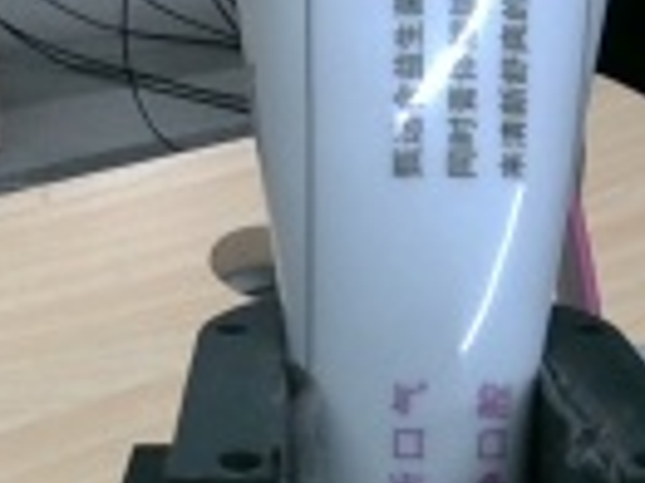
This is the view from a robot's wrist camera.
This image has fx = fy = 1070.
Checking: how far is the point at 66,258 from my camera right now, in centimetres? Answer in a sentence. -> The point at 66,258 sits 37.0 cm from the camera.
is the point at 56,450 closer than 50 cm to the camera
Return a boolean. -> True
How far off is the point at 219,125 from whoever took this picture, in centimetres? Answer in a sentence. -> The range from the camera to the point at 219,125 is 179.4 cm.
